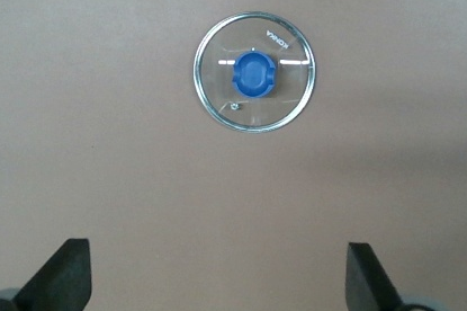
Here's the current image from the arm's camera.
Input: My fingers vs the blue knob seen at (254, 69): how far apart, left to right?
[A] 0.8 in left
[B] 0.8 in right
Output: B
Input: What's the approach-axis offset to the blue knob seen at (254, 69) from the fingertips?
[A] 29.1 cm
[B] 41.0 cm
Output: B
